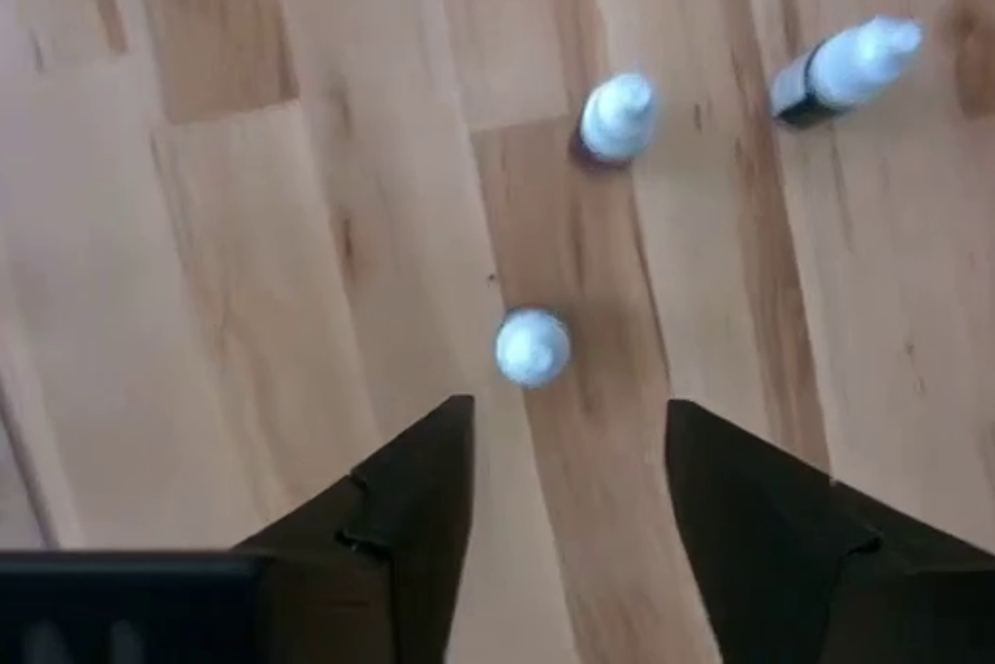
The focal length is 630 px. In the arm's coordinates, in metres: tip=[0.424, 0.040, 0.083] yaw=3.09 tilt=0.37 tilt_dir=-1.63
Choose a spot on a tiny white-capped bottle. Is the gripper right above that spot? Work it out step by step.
Tiny white-capped bottle: pixel (853, 66)
Spot straight below the gripper: (560, 391)
Error right in the picture ≈ 0.068 m
Error up in the picture ≈ 0.079 m
Picture right, in the arm's axes = (cos(yaw), sin(yaw)) = (cos(3.09), sin(3.09)) = (-0.999, 0.052)
Picture up, in the arm's axes = (-sin(yaw), cos(yaw)) = (-0.052, -0.999)
Move = error right × picture right + error up × picture up = 0.068 × (-0.999, 0.052) + 0.079 × (-0.052, -0.999) = (-0.072, -0.075) m
New position = tip + move = (0.424, 0.040) + (-0.072, -0.075) = (0.352, -0.035) m
Distance to move = √((-0.072)² + (-0.075)²) = 0.104 m
Lined up (within 0.02 m)? 0.104 ≥ 0.02, so no
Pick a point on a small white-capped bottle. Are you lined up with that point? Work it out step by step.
Small white-capped bottle: pixel (531, 342)
Spot straight below the gripper: (560, 391)
Error right in the picture ≈ -0.009 m
Error up in the picture ≈ 0.015 m
Picture right, in the arm's axes = (cos(yaw), sin(yaw)) = (cos(3.09), sin(3.09)) = (-0.999, 0.052)
Picture up, in the arm's axes = (-sin(yaw), cos(yaw)) = (-0.052, -0.999)
Move = error right × picture right + error up × picture up = -0.009 × (-0.999, 0.052) + 0.015 × (-0.052, -0.999) = (0.008, -0.015) m
New position = tip + move = (0.424, 0.040) + (0.008, -0.015) = (0.432, 0.025) m
Distance to move = √(0.008² + (-0.015)²) = 0.017 m
Lined up (within 0.02 m)? 0.017 < 0.02, so yes
